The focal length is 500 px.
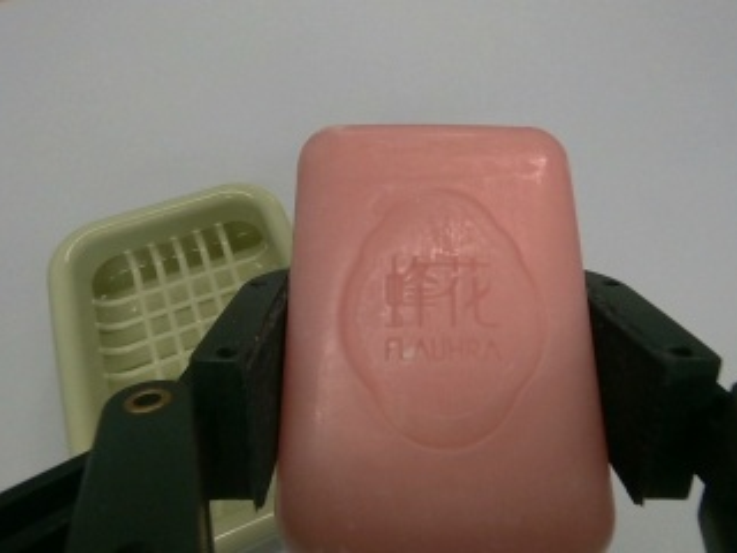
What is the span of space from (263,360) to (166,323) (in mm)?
127

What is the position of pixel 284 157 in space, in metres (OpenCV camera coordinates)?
(-0.040, -0.057, 0.241)

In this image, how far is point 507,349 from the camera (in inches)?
2.69

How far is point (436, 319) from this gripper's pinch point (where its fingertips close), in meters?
0.04

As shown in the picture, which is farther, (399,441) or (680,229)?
(680,229)

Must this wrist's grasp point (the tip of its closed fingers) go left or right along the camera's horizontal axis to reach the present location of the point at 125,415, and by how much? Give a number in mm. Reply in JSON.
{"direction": "left", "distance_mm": 41}

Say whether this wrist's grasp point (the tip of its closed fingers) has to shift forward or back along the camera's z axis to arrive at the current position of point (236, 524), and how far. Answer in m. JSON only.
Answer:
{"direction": "forward", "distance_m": 0.021}

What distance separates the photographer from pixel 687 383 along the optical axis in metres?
0.06

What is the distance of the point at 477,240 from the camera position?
7.3 centimetres

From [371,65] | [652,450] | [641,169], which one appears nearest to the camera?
[652,450]

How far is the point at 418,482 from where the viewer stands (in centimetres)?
6.5

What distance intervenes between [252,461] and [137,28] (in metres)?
0.29

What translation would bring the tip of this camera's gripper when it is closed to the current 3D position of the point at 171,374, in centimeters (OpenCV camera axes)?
(-7.9, 2.6, 6.0)

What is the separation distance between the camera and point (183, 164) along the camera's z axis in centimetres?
23.7

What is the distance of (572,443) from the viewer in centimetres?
6.7

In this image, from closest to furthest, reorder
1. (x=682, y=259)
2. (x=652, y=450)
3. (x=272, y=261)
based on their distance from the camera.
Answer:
(x=652, y=450) < (x=272, y=261) < (x=682, y=259)

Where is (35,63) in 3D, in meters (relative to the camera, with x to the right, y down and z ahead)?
(-0.176, -0.113, 0.266)

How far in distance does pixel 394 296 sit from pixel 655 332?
37 mm

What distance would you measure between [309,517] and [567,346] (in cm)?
4.2

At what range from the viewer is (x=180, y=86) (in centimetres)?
26.2

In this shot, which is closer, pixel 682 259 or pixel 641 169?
pixel 682 259

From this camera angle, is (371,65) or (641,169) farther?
(371,65)

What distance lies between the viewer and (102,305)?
183 mm

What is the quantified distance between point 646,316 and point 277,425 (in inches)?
2.25

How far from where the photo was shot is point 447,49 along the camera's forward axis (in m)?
0.28

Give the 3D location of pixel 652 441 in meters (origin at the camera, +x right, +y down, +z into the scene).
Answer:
(0.038, 0.022, 0.066)
